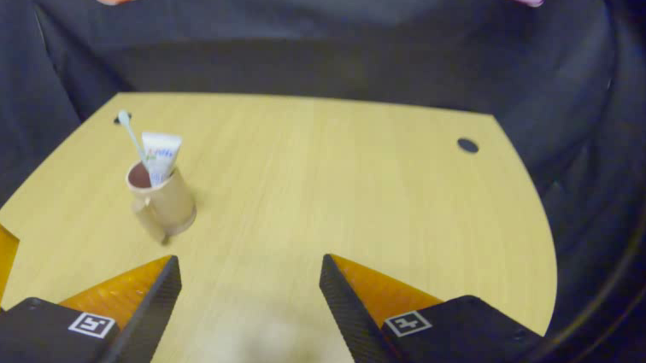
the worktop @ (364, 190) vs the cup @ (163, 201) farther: worktop
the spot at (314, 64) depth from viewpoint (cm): 60.8
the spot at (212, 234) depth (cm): 38.8
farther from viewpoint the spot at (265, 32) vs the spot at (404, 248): spot at (265, 32)
